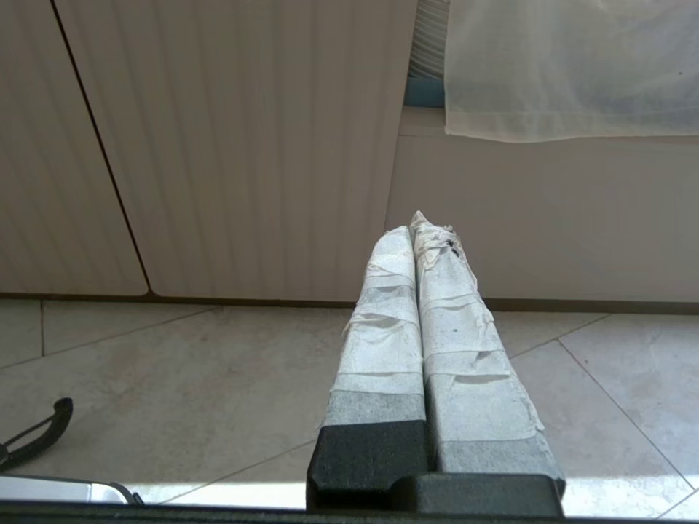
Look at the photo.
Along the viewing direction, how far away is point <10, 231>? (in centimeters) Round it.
78
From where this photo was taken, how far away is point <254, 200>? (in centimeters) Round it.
75
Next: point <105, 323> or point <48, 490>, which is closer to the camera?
point <48, 490>
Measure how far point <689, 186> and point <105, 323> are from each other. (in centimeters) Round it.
108
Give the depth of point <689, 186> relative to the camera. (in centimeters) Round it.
75
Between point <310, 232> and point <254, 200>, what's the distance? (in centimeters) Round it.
11
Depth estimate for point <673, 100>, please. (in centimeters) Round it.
69
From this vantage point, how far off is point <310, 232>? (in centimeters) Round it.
79
